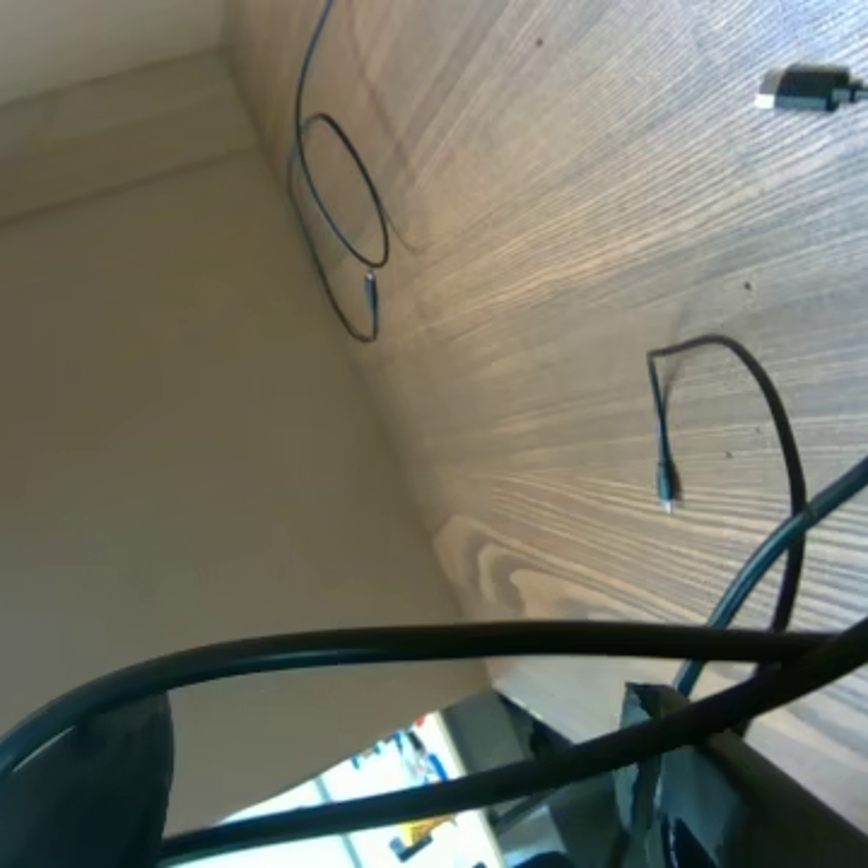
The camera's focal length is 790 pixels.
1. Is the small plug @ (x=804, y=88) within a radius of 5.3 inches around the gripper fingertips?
No
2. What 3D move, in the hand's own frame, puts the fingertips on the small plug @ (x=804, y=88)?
5.1 inches right; 2.7 inches up; 8.2 inches forward
